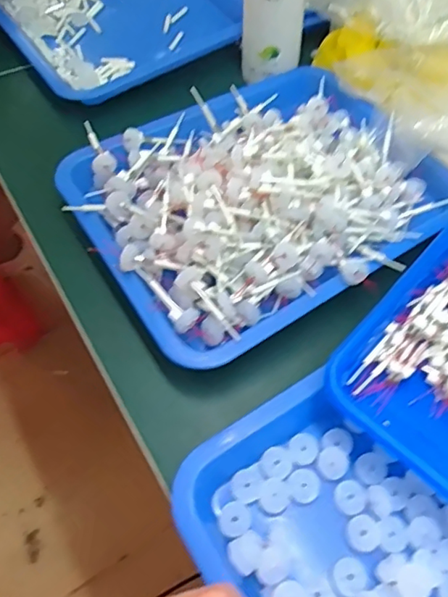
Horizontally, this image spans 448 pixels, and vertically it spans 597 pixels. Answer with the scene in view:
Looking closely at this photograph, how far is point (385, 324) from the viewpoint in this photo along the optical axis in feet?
1.329

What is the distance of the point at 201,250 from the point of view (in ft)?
1.460

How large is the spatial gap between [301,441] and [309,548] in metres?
0.067

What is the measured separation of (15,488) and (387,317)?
3.621 feet

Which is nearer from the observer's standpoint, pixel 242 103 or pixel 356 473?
pixel 356 473

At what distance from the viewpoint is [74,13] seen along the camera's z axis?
699 millimetres

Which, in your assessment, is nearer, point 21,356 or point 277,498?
point 277,498

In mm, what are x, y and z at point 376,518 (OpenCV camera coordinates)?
(104, 145, 377)

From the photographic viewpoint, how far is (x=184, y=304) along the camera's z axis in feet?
1.431

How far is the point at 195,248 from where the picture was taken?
1.463ft

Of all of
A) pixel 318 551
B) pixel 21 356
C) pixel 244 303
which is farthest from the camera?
pixel 21 356

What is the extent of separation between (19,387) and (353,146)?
998mm

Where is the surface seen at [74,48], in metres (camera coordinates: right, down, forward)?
(-0.181, -0.305, 0.657)

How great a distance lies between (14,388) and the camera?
1.269 m

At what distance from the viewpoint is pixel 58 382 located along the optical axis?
4.217 ft

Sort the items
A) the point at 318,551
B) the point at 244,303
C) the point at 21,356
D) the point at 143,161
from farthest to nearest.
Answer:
1. the point at 21,356
2. the point at 143,161
3. the point at 244,303
4. the point at 318,551

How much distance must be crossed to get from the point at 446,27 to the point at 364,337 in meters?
0.361

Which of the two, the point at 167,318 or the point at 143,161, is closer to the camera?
the point at 167,318

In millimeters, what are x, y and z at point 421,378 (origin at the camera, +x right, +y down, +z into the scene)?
(143, 57, 391)

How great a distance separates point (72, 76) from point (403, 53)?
369 mm

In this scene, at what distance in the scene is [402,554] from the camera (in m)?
0.364

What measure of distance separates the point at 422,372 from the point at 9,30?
0.629m

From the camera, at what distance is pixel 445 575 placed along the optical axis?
0.358m
